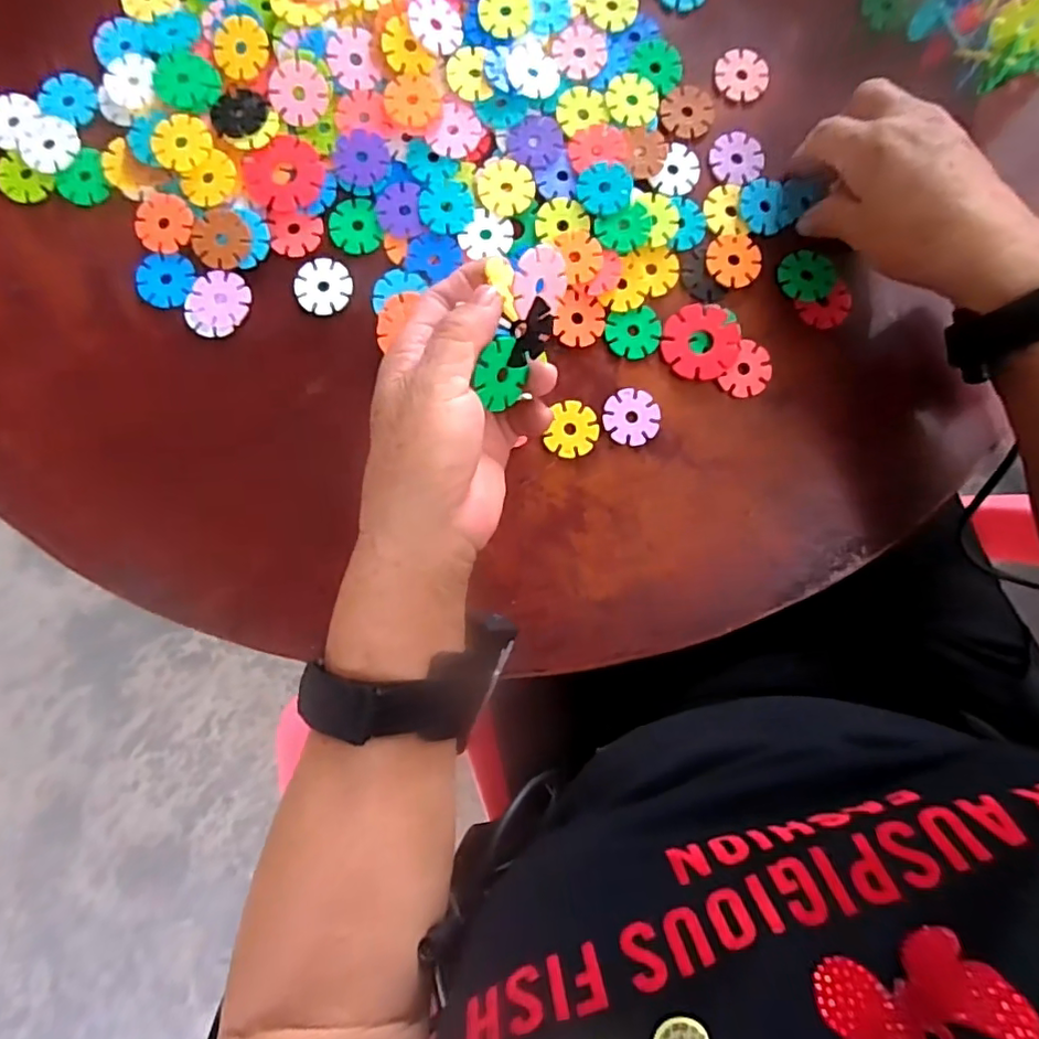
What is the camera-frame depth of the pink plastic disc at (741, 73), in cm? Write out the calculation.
Edge pixels: (713, 76), (769, 76)
Physical span across the view ~ 3.3 cm
Span in the image = 769 - 713 = 56 px
Focal length ~ 620 px
Depth = focal length * physical span / span in the image = 620 * 3.3 / 56 = 36.5 cm
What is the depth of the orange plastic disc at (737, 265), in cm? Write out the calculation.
Edge pixels: (705, 261), (761, 261)
Physical span across the view ~ 3.3 cm
Span in the image = 761 - 705 = 56 px
Depth = focal length * physical span / span in the image = 620 * 3.3 / 56 = 36.5 cm
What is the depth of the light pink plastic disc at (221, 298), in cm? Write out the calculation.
Edge pixels: (184, 301), (251, 301)
Physical span across the view ~ 3.8 cm
Span in the image = 251 - 184 = 67 px
Depth = focal length * physical span / span in the image = 620 * 3.8 / 67 = 35.2 cm
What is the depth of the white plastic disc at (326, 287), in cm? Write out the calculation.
Edge pixels: (292, 287), (353, 287)
Physical span across the view ~ 3.4 cm
Span in the image = 353 - 292 = 61 px
Depth = focal length * physical span / span in the image = 620 * 3.4 / 61 = 34.6 cm
